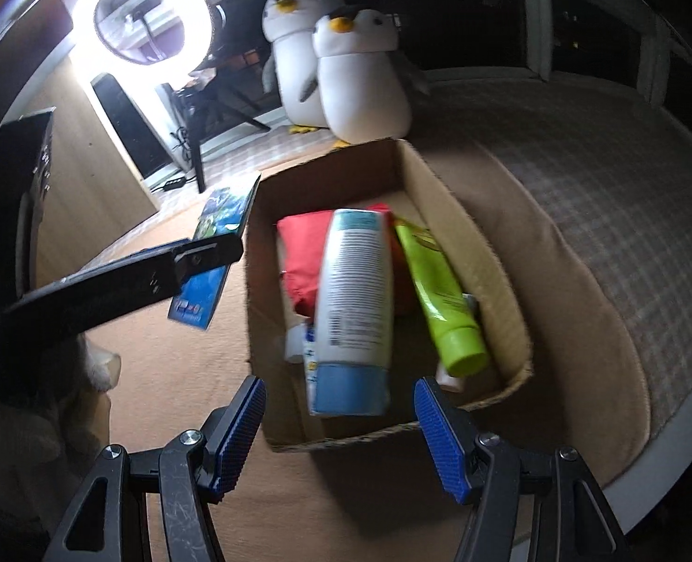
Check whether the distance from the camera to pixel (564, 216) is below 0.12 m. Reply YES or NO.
NO
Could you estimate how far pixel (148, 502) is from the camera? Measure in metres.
0.18 m
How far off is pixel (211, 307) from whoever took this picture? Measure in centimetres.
15 cm
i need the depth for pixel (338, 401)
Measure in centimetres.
16 cm
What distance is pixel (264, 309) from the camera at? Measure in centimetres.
23 cm
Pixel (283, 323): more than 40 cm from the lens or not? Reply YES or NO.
NO
